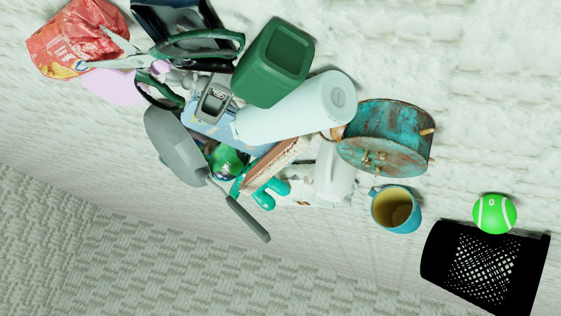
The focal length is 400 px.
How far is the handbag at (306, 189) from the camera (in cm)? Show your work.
Endpoints: (265, 189), (353, 194)
Physical span ≈ 18.2 cm
Span in the image = √((353 − 265)² + (194 − 189)²) = 88 px
Distance from the camera = focal length × physical span / span in the image = 400 × 18.2 / 88 = 82.7 cm
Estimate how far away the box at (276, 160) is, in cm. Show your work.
Endpoints: (245, 194), (312, 133)
Physical span ≈ 14.5 cm
Span in the image = √((312 − 245)² + (194 − 133)²) = 91 px
Distance from the camera = focal length × physical span / span in the image = 400 × 14.5 / 91 = 63.7 cm
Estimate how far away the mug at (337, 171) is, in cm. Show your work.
Endpoints: (335, 142), (335, 202)
Physical span ≈ 9.7 cm
Span in the image = 202 − 142 = 60 px
Distance from the camera = focal length × physical span / span in the image = 400 × 9.7 / 60 = 64.7 cm
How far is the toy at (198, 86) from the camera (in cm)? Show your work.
Endpoints: (164, 81), (236, 102)
Physical span ≈ 10.7 cm
Span in the image = √((236 − 164)² + (102 − 81)²) = 75 px
Distance from the camera = focal length × physical span / span in the image = 400 × 10.7 / 75 = 57.1 cm
